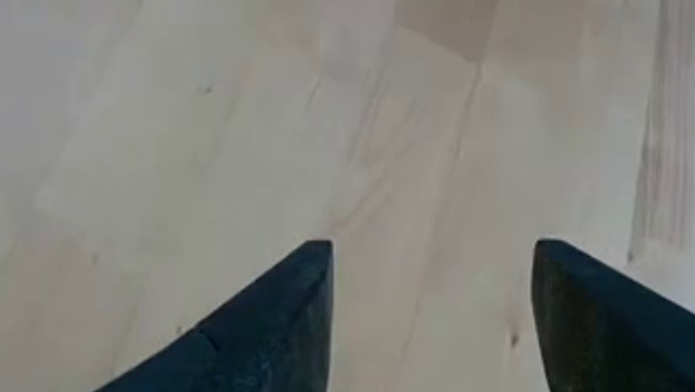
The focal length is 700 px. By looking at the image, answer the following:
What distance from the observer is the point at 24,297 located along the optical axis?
225mm

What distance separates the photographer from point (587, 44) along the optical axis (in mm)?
346

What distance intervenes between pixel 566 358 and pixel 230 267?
0.574ft

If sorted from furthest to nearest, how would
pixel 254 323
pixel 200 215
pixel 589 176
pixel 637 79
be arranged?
pixel 637 79 → pixel 589 176 → pixel 200 215 → pixel 254 323

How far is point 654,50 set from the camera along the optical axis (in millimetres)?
364

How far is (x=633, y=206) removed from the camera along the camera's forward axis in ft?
1.080

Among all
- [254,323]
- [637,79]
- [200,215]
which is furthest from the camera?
[637,79]

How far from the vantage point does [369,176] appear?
0.281m

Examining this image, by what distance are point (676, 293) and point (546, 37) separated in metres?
0.135

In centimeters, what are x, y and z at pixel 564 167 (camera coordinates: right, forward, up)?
(10.0, 31.9, 1.3)

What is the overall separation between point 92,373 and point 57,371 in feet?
0.034

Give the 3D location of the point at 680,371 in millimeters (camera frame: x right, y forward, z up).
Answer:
(31, 66, -16)

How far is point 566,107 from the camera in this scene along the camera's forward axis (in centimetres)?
32.9

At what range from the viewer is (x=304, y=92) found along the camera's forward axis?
0.280m

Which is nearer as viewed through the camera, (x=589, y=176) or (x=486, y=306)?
(x=486, y=306)

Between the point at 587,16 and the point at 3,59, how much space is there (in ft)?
0.887

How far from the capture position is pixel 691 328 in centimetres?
7.5

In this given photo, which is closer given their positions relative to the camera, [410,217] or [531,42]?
[410,217]

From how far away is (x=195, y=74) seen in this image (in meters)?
0.265

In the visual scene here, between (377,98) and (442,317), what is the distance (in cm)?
9.3

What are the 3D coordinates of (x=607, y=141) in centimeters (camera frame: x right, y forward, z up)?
(12.6, 33.4, 2.6)

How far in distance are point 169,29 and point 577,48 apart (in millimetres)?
198
